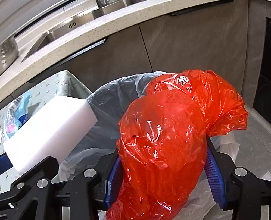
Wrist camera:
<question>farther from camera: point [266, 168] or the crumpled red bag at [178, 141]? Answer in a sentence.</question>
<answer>Comparing the crumpled red bag at [178, 141] and point [266, 168], the more distant object is point [266, 168].</answer>
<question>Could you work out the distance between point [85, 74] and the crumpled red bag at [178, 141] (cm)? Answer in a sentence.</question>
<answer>The estimated distance from the crumpled red bag at [178, 141] to point [85, 74] is 49.2 cm.</answer>
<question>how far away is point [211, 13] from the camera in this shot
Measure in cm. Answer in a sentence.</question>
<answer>From the lens, point [211, 13] is about 49.8 cm away.</answer>
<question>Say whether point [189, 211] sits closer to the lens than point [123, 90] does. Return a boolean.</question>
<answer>true</answer>
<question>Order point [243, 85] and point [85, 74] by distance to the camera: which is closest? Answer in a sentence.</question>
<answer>Depth-wise, of point [243, 85] and point [85, 74], the nearer is point [85, 74].</answer>
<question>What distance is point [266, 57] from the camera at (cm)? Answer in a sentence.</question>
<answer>In camera coordinates, point [266, 57] has a depth of 56.7 cm.</answer>
